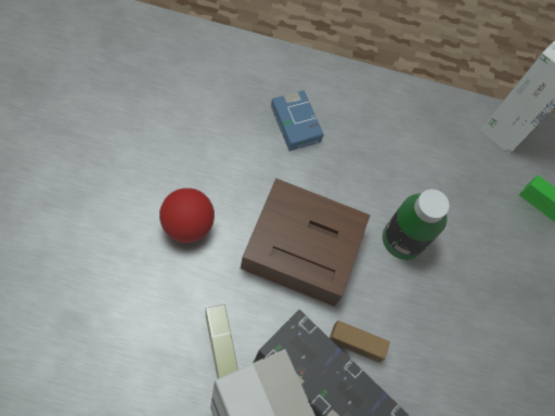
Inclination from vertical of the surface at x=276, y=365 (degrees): 90 deg
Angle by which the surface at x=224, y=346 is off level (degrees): 0 deg
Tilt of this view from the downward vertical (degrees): 24 deg
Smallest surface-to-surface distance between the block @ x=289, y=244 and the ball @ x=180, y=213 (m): 0.042 metres
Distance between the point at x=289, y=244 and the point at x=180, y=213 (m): 0.114 metres
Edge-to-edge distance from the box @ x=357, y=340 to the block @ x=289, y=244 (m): 0.019 metres
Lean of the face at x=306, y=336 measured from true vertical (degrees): 90 deg
